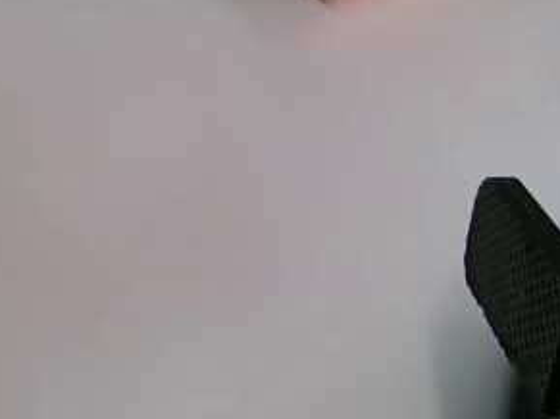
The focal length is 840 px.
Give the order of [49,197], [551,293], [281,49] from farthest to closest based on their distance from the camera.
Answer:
1. [281,49]
2. [49,197]
3. [551,293]

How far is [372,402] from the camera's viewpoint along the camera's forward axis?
31.0 cm

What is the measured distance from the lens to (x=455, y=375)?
1.052 ft

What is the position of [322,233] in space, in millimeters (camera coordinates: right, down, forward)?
(16, 9, 344)

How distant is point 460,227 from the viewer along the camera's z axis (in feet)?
1.17

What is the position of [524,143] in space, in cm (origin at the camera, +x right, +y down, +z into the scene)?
(10.4, -2.9, 38.0)

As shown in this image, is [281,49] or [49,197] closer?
[49,197]

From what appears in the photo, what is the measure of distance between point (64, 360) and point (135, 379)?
0.086ft

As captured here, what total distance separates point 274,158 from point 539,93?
12.7 centimetres

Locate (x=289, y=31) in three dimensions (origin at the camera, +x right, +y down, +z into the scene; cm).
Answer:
(0.4, -8.3, 39.2)

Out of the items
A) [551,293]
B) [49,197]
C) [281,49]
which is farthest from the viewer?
[281,49]

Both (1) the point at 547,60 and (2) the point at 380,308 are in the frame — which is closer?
(2) the point at 380,308

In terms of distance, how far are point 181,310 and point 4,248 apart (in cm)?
7.2

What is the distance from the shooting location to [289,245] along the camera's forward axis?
33.9cm

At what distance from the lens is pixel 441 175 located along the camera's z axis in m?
0.37

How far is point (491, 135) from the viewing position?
380 mm

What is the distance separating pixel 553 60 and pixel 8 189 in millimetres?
252

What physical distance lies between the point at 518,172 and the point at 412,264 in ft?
0.22

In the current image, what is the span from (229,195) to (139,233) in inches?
1.64

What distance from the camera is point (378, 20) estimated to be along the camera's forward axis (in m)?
0.40

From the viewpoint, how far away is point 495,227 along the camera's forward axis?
0.478 feet

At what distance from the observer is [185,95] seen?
36.7cm

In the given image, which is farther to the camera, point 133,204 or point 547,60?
point 547,60
